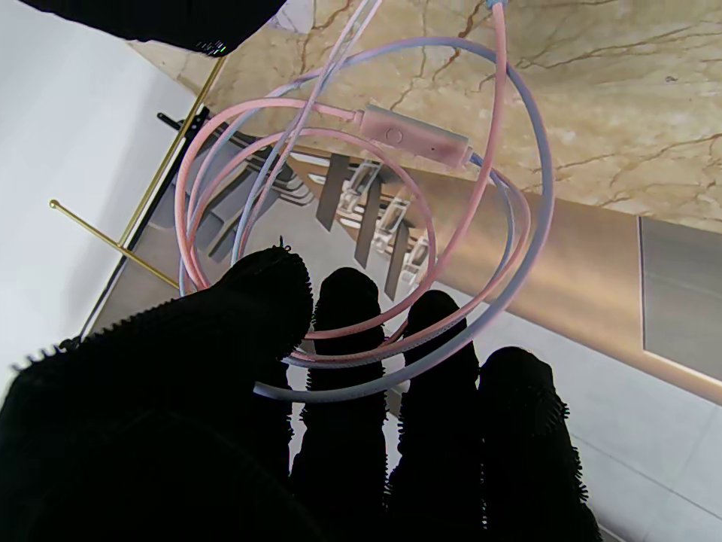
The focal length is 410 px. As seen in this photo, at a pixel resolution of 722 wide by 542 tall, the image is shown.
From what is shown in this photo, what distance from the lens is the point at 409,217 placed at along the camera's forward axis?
604mm

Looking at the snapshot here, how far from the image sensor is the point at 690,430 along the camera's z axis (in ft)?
1.21

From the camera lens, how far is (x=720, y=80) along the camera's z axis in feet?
0.77

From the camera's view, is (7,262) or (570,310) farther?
(7,262)

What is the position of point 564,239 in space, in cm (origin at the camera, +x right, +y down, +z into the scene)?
(22.7, -3.5, 47.3)

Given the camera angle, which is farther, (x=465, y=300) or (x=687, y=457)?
(x=465, y=300)

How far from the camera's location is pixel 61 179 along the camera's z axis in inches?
51.72

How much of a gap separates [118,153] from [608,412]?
1555 millimetres

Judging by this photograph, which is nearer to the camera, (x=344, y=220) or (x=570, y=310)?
(x=570, y=310)

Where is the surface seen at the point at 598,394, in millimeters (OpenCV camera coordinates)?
(234, 123, 413)

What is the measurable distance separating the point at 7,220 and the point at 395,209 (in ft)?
4.41

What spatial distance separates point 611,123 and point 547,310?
0.705 ft

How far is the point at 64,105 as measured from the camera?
125.5cm

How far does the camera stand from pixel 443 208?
1.870 ft

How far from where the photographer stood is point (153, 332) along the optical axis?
0.06 metres

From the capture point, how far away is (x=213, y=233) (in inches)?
35.20

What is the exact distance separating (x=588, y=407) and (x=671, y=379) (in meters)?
0.07
